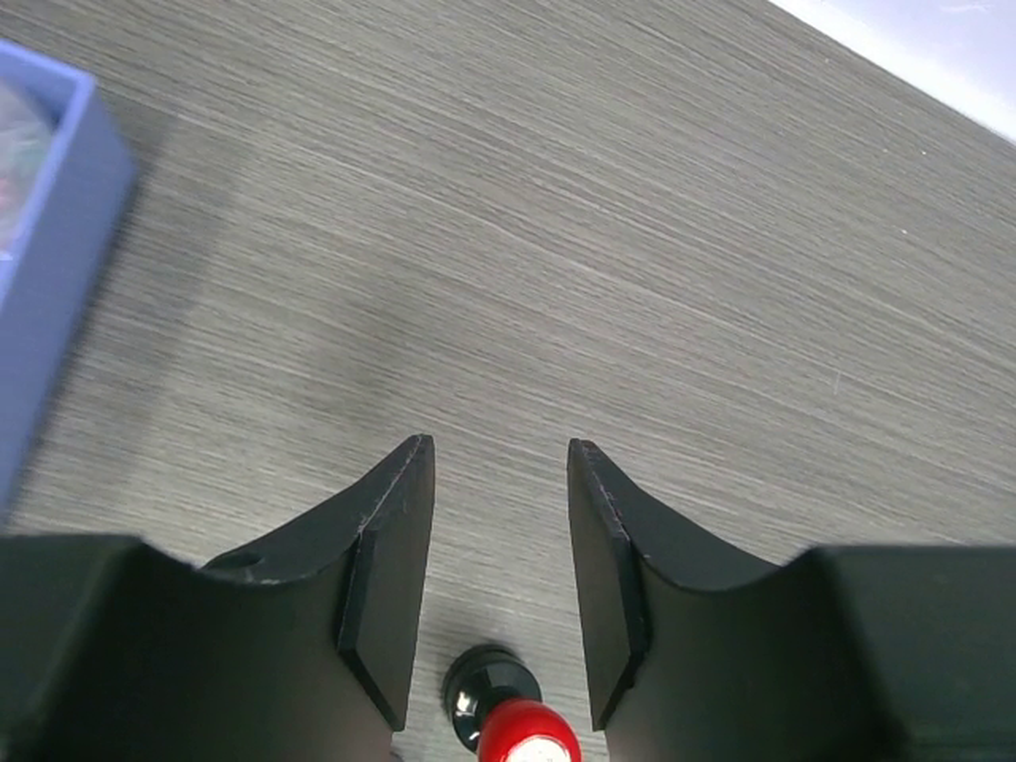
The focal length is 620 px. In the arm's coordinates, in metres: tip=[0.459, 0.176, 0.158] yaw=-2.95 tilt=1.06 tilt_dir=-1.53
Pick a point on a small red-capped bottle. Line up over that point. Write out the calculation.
Small red-capped bottle: pixel (527, 738)
Spot straight below the gripper: (422, 467)
Offset right in the image ≈ 0.031 m
Offset up in the image ≈ -0.095 m
Image right, in the arm's axes = (cos(yaw), sin(yaw)) = (cos(-2.95), sin(-2.95)) = (-0.982, -0.190)
Image up, in the arm's axes = (-sin(yaw), cos(yaw)) = (0.190, -0.982)
Move = offset right × image right + offset up × image up = 0.031 × (-0.982, -0.190) + (-0.095) × (0.190, -0.982) = (-0.048, 0.087) m
Target = tip + move = (0.459, 0.176) + (-0.048, 0.087) = (0.411, 0.263) m
Length of the move = √((-0.048)² + 0.087²) = 0.099 m
Lined up before moving (within 0.02 m)? 0.099 ≥ 0.02, so no
